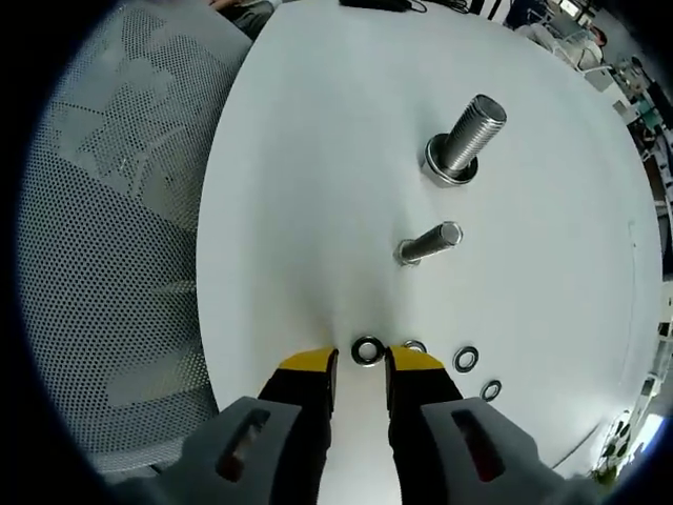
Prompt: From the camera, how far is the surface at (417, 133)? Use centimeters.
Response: Approximately 14.4 centimeters.

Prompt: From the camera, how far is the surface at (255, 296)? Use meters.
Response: 0.131 meters.

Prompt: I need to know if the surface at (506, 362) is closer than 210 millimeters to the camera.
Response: yep

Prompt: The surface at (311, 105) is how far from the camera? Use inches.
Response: Maybe 5.9 inches.

